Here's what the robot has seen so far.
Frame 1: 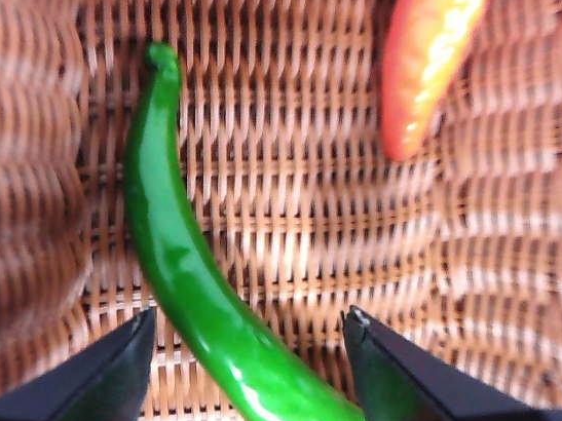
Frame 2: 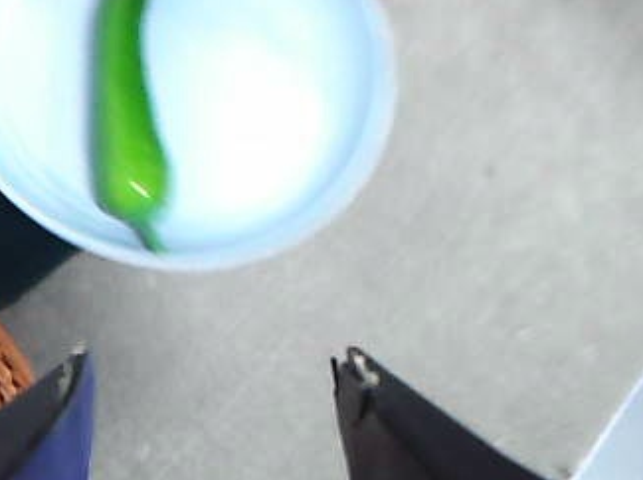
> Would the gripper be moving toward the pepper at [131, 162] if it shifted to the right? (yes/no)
no
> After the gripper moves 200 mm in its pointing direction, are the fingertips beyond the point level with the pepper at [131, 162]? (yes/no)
no
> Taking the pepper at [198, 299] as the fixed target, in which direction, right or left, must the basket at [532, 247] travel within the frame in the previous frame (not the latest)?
left
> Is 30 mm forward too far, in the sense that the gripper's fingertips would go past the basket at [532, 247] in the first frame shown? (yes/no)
no
